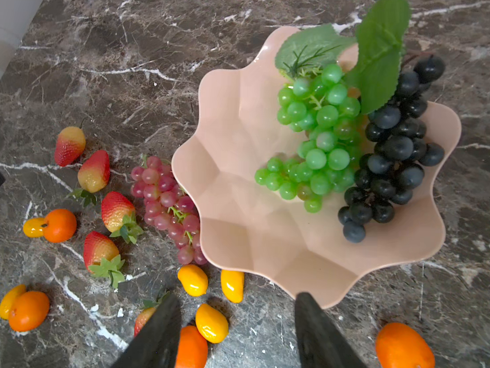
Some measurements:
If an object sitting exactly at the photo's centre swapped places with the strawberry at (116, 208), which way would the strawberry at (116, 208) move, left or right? right
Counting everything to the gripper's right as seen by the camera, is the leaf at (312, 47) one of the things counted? yes
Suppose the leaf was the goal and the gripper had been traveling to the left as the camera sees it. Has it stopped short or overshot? overshot
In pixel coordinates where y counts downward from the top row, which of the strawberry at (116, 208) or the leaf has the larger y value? the strawberry
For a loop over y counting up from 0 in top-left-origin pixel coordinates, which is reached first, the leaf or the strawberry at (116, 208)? the leaf
